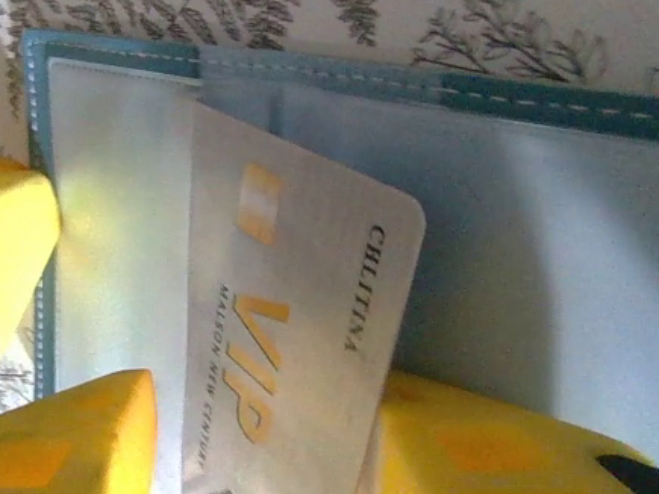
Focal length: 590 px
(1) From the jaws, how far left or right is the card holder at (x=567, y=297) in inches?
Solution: right by 1.6
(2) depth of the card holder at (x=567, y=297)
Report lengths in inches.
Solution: 3.0
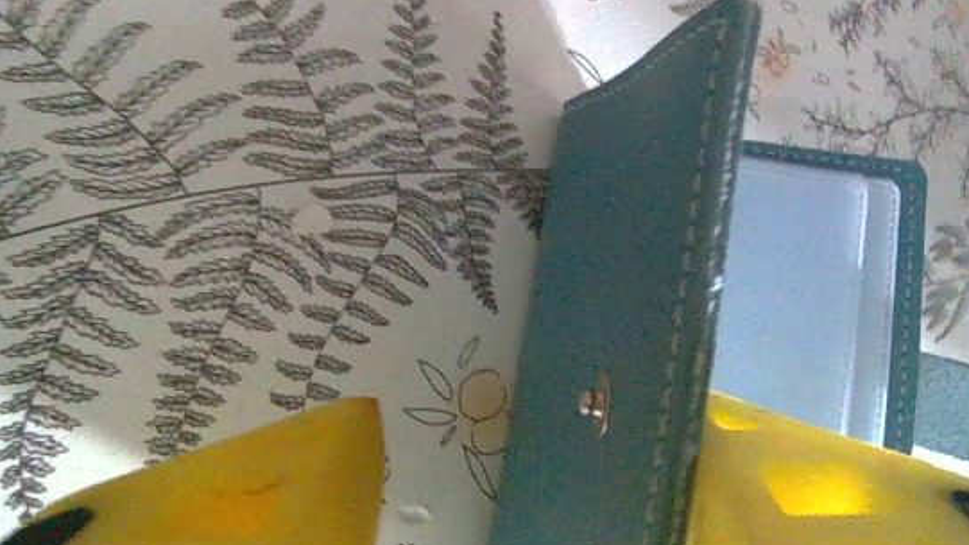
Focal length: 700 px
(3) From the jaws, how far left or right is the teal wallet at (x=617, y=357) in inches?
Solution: right by 0.5
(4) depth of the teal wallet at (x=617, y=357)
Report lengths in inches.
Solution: 3.8
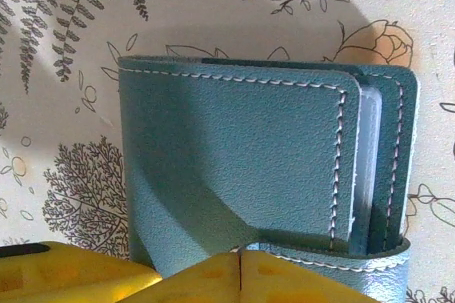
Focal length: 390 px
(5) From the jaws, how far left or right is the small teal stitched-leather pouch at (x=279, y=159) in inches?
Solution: right by 0.4
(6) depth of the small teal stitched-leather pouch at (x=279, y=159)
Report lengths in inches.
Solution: 3.6
